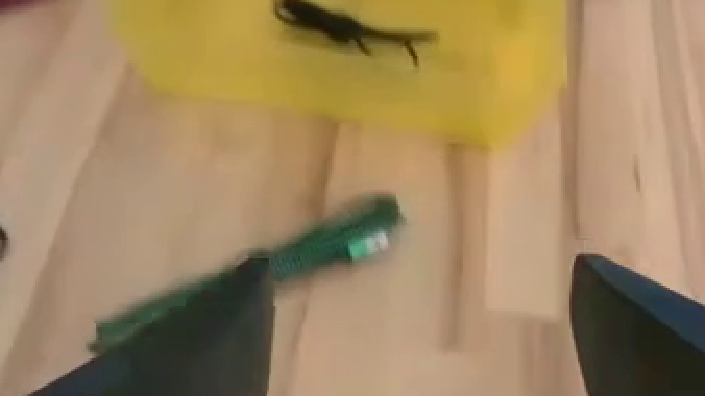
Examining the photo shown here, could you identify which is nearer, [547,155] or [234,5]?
[547,155]

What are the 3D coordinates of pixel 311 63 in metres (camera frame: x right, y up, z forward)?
(-0.022, 0.072, 0.361)

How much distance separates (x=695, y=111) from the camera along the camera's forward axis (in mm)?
433

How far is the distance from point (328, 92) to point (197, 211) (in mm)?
99

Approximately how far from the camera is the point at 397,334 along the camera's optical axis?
0.349 meters

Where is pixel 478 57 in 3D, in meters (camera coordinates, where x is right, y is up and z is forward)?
(0.083, 0.093, 0.441)

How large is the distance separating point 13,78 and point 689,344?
425mm

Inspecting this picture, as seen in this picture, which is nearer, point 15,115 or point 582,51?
point 15,115

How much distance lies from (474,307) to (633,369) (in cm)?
27.5

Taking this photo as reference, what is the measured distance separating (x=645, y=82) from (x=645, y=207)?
3.87 inches

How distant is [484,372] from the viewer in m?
0.342

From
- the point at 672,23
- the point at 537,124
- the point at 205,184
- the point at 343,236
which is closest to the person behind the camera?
the point at 343,236

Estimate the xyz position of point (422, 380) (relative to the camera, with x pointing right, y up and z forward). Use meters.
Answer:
(0.035, -0.090, 0.338)

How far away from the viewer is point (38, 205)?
371mm

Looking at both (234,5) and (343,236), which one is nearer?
(343,236)

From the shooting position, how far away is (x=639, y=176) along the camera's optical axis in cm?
40.6

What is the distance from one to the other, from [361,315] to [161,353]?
11.24 inches

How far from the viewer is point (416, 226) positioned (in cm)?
38.0

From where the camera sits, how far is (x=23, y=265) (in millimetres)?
354

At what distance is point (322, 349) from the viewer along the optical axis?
0.343m

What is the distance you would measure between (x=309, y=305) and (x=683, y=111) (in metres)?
0.273

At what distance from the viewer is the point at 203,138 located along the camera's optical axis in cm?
39.9

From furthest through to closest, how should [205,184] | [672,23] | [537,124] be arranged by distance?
[672,23], [537,124], [205,184]
